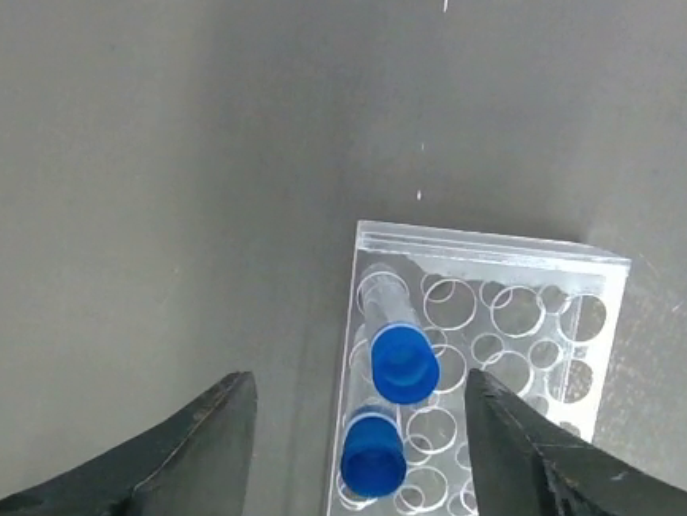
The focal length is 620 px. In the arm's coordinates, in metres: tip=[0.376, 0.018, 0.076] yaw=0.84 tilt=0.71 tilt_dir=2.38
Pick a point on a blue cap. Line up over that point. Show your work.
Blue cap: pixel (403, 362)
Going straight down, the gripper lands at: (357, 388)
Gap right in the image ≈ 0.009 m
Gap up in the image ≈ 0.014 m
Image right, in the arm's axes = (cos(yaw), sin(yaw)) = (cos(0.84), sin(0.84)) = (0.667, 0.745)
Image up, in the arm's axes = (-sin(yaw), cos(yaw)) = (-0.745, 0.667)
Move = gap right × image right + gap up × image up = 0.009 × (0.667, 0.745) + 0.014 × (-0.745, 0.667) = (-0.004, 0.016) m
New position = tip + move = (0.376, 0.018) + (-0.004, 0.016) = (0.372, 0.034) m
Length of the move = √((-0.004)² + 0.016²) = 0.016 m
Lined up already (within 0.02 m)? 0.016 < 0.02, so yes
